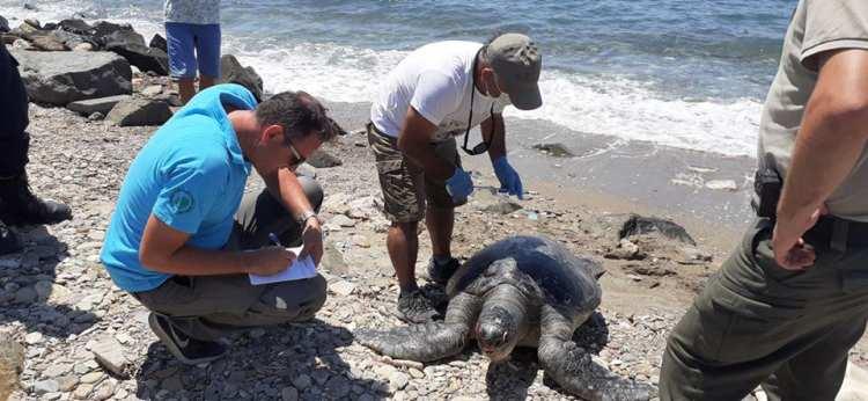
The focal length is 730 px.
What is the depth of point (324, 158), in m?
5.79
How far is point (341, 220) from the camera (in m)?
4.47
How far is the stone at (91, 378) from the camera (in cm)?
265.2
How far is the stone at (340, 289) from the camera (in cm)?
352.2
